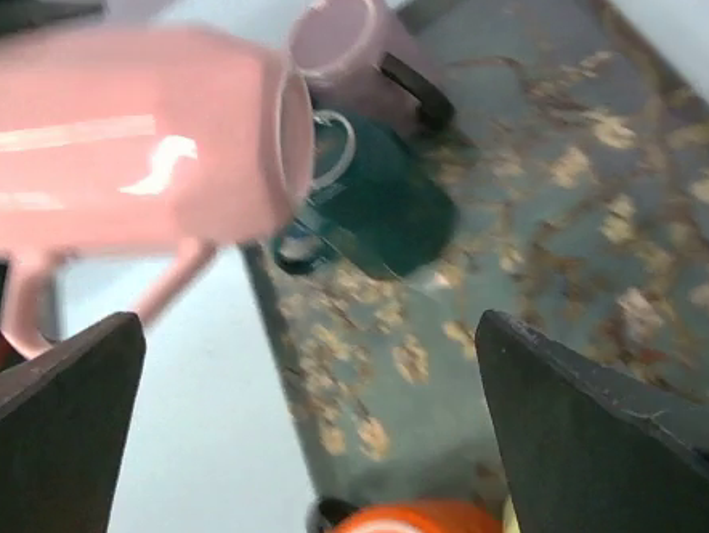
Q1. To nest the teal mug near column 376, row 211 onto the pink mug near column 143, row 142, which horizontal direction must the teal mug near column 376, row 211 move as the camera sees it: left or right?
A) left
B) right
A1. A) left

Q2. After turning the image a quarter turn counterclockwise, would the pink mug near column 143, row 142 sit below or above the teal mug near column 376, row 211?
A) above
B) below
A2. B) below

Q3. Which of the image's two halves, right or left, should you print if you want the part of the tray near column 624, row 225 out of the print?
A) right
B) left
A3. B) left

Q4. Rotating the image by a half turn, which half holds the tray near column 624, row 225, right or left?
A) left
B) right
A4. A) left

